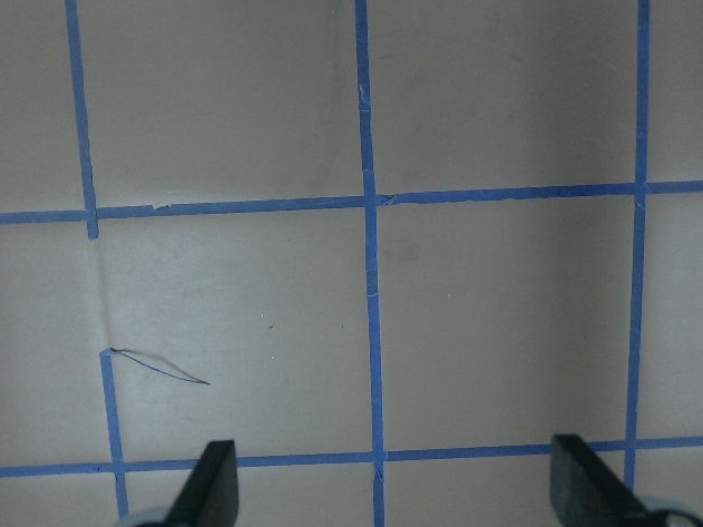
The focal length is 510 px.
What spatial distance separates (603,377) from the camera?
1.564ft

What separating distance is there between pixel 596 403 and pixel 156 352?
0.411m

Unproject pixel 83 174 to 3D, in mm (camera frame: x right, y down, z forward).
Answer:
(-234, -78, 449)

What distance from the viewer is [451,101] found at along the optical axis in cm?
44.1

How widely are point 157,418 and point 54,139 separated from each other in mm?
265

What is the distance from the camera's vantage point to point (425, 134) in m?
0.445

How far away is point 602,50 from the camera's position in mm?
434

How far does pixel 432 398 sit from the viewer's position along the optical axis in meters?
0.480

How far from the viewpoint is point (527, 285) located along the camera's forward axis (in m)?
0.464

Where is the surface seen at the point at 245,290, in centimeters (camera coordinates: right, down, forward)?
(-9.5, 2.4, 46.5)

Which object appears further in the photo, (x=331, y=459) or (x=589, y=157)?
(x=331, y=459)

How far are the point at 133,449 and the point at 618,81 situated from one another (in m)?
0.549

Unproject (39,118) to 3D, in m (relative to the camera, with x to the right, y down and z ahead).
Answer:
(-0.268, -0.125, 0.442)

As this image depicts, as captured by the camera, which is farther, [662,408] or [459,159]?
[662,408]

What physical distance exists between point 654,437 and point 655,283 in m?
0.149

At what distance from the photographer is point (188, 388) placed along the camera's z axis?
1.570 ft

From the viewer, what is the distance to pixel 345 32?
0.432 metres

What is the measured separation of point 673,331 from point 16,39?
2.077 ft

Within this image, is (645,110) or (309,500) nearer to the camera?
(645,110)

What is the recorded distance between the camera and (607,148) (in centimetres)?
44.6

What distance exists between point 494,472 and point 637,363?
169 millimetres
